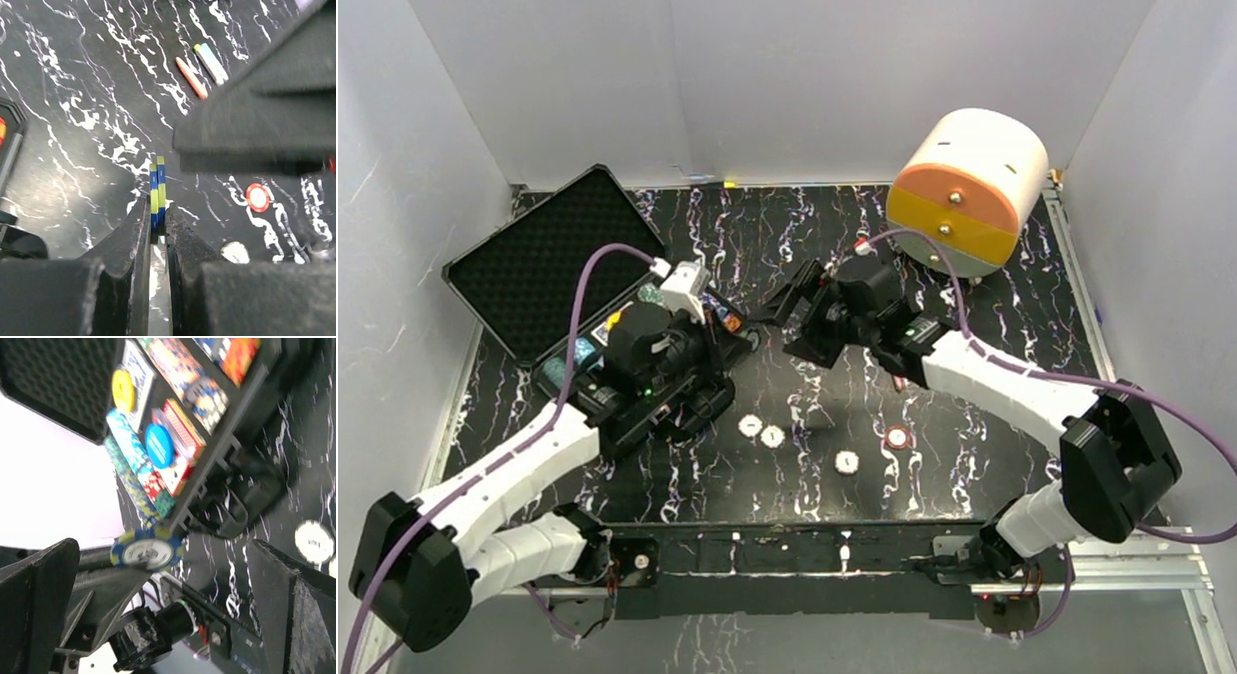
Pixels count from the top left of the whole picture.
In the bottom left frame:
Input: Find out if the deck at (182, 428) is farther than 24 inches from the camera
Answer yes or no.
Output: no
Input: What is the distance between the camera and pixel (8, 395) in inches? Reply in plain English.
Output: That's 20.9 inches.
Input: How far does the blue button at (159, 446) lie from the point of view of this shot in inches? Reply in plain English.
Output: The depth is 12.9 inches.
Input: Along the viewing direction, how far away is the yellow button at (122, 390) in inches? Reply in plain English.
Output: Estimated at 14.8 inches.
Input: What's the camera depth reading for pixel (8, 406) in inches? Reply in plain English.
Output: The camera is 23.6 inches from pixel (8, 406).
Input: For this image, determine the depth of pixel (321, 608). In inches, please. Reply in plain English.
Output: 2.8 inches.
